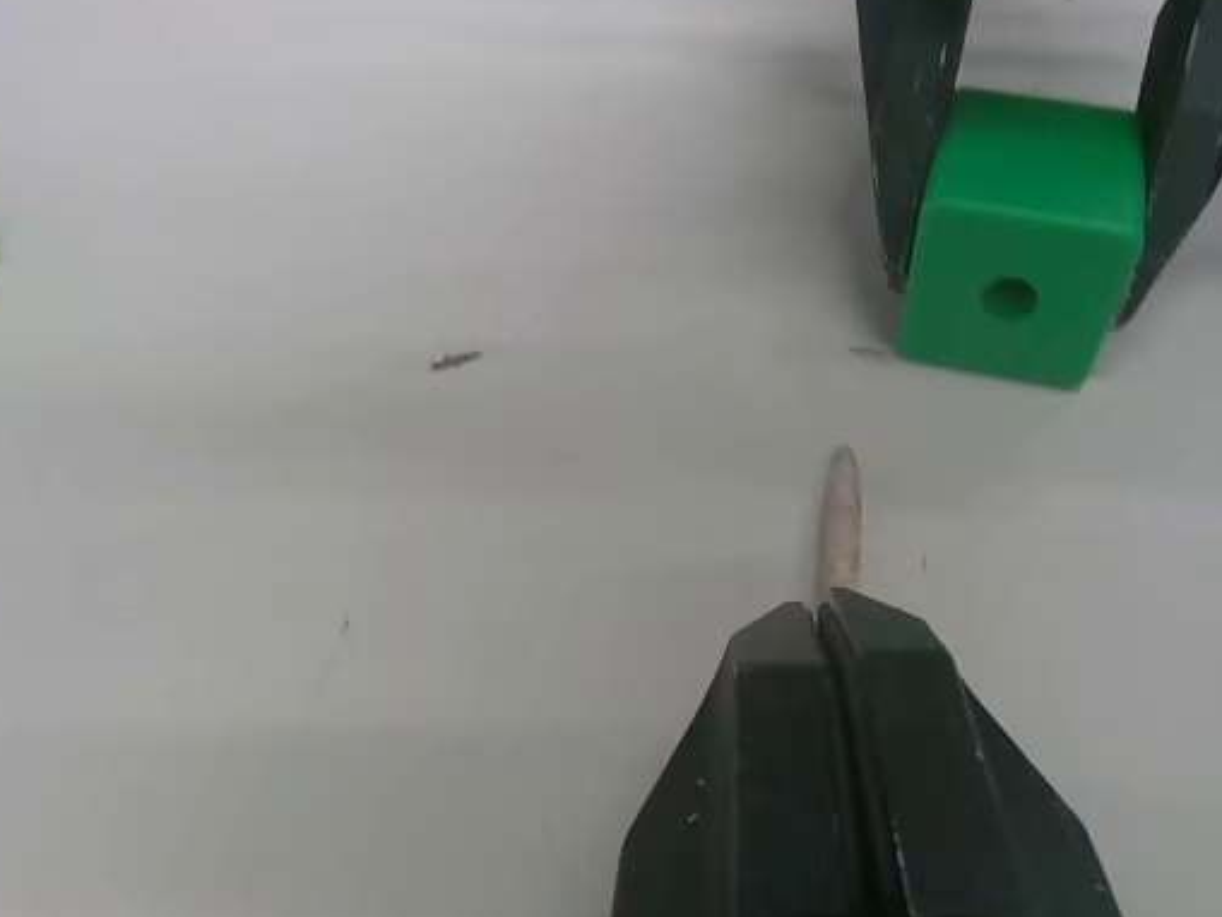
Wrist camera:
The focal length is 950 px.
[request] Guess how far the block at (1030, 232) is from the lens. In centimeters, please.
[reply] 12 cm.
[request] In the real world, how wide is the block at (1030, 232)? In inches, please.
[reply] 1 in.
